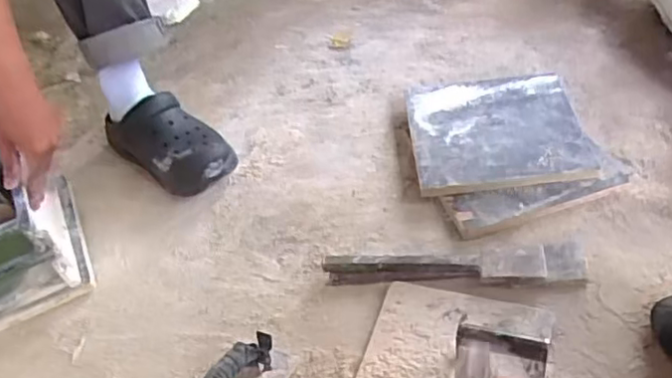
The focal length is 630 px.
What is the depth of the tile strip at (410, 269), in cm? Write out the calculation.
Opposite edges: (323, 270), (479, 264)
Real size ~ 19.8 cm
Size in the image = sqrt((479 - 323)**2 + (270 - 264)**2) = 156 px
Depth = focal length * real size / size in the image = 630 * 19.8 / 156 = 80.0 cm
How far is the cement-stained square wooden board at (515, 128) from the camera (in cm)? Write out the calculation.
Opposite edges: (414, 161), (592, 141)
Real size ~ 26.8 cm
Size in the image = sqrt((592 - 414)**2 + (161 - 141)**2) = 179 px
Depth = focal length * real size / size in the image = 630 * 26.8 / 179 = 94.3 cm
